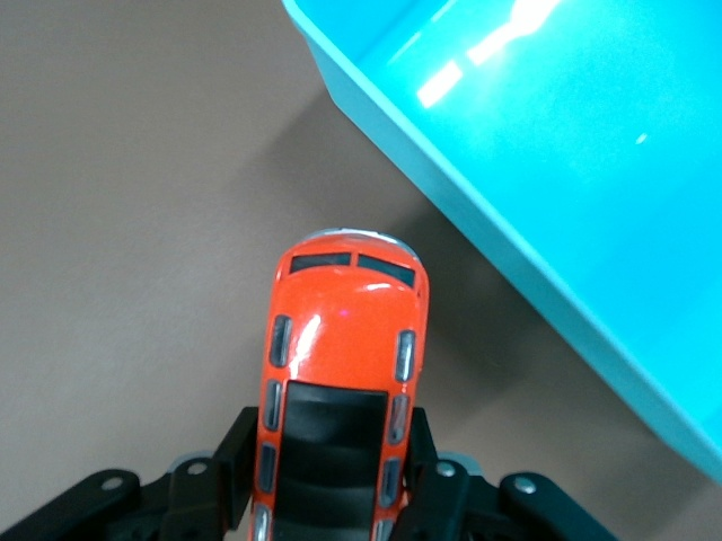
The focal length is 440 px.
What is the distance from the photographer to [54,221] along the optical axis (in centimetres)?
24.3

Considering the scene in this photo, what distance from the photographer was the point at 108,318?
24.7 cm

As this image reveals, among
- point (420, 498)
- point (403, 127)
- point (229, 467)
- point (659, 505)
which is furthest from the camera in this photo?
point (659, 505)

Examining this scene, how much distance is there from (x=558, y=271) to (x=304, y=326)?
0.629 ft

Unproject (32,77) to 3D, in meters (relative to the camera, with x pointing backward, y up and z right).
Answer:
(-0.238, 0.108, -0.182)

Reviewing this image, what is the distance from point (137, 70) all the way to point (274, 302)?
198mm

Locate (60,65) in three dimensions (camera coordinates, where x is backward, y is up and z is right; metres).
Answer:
(-0.239, 0.114, -0.167)

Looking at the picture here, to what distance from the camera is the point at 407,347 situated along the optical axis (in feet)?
0.382

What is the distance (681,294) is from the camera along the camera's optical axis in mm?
258

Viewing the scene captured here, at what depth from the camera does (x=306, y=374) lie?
4.52 inches

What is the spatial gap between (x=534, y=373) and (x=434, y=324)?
2.63 inches

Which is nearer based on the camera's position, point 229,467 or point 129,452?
point 229,467

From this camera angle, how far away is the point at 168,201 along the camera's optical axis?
245 millimetres

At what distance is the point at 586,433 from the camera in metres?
0.261

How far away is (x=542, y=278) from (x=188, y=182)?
0.191 m

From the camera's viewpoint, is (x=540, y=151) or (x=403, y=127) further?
(x=540, y=151)

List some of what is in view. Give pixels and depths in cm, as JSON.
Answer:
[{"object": "box", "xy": [530, 259], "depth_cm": 15.4}, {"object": "bus", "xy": [340, 384], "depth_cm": 11.5}]

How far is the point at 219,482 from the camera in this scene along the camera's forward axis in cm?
11.1
